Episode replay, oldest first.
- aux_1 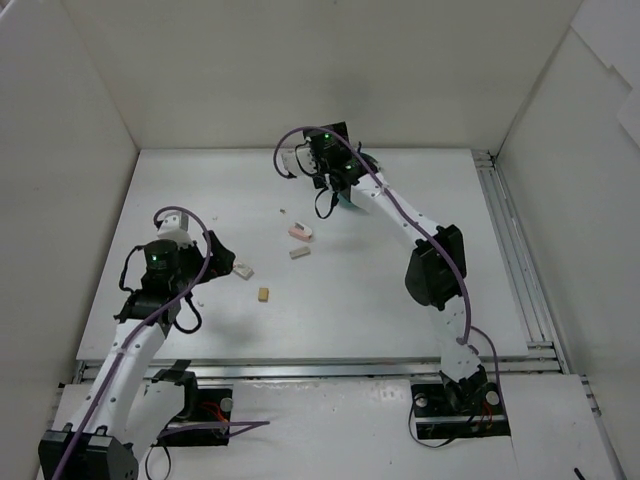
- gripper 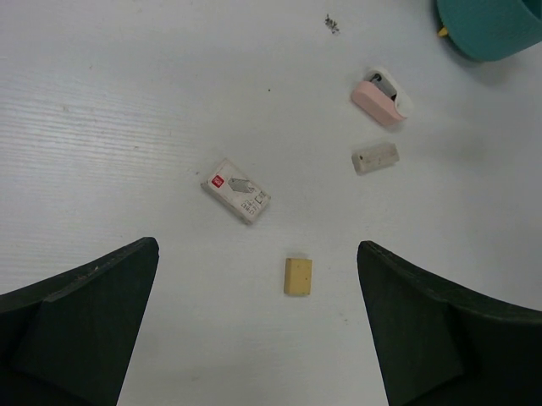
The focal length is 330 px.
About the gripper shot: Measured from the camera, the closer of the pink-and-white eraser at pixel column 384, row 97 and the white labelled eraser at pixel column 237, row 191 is the white labelled eraser.
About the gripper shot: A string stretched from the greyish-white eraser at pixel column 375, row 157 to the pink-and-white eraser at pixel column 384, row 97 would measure 0.063 metres.
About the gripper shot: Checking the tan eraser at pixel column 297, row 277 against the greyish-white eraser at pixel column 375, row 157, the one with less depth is the tan eraser.
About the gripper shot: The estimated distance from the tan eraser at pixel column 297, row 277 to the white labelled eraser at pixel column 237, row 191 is 0.094 metres.
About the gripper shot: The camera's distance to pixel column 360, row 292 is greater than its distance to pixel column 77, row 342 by 0.245 metres.
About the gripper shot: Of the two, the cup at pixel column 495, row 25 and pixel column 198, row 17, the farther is the cup at pixel column 495, row 25.
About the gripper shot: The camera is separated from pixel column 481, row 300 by 0.081 metres.
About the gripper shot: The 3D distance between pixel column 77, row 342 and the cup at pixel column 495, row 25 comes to 0.481 metres.
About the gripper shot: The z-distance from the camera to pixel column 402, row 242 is 0.363 metres.
